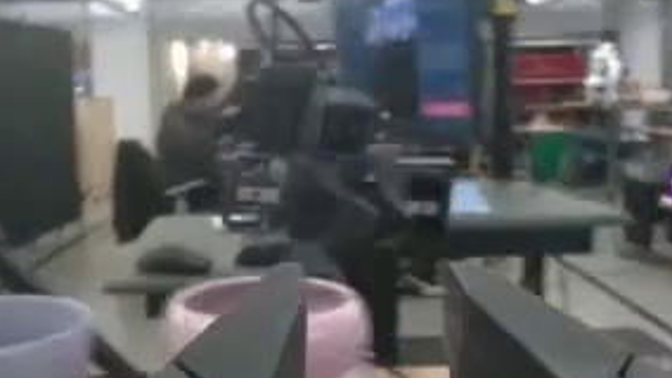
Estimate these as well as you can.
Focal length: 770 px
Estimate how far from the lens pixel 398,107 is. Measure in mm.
Maybe 1263 millimetres.
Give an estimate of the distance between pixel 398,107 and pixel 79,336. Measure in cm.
Looks like 98.0 centimetres.
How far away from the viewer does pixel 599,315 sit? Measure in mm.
It's 3885 millimetres away.
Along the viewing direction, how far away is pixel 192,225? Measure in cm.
Maybe 155.3 centimetres.
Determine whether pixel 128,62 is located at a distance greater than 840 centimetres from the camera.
no
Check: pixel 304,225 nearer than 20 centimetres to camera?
no
